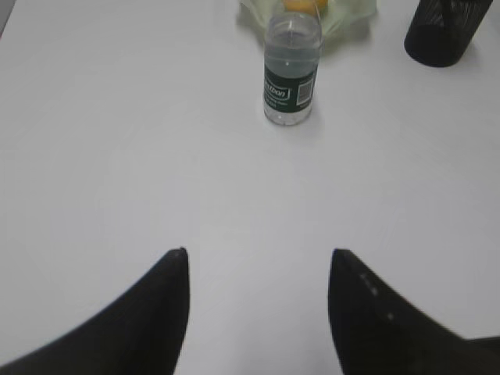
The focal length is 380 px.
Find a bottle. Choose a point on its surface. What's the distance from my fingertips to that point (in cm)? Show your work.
Where the fingertips would meet: at (258, 287), depth ≈ 12.0 cm
Bottle: at (291, 70), depth ≈ 38.8 cm
Ahead = object depth - fingertip depth = 38.8 - 12.0 = 26.8 cm
Right of the fingertips ≈ 3.9 cm
Down from the fingertips ≈ -14.0 cm
Distance = √(ahead² + right² + down²) = √(26.8² + 3.9² + (-14.0)²) = 30.5 cm
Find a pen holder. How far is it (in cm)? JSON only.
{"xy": [442, 30], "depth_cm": 47.5}
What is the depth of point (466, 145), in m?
0.443
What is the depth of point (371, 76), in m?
0.505
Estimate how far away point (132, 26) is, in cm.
56.4
